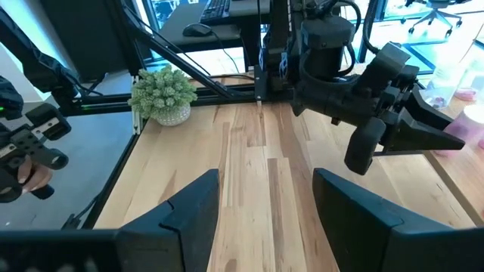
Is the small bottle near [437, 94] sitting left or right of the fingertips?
right

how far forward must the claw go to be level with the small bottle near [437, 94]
roughly 26.7 cm

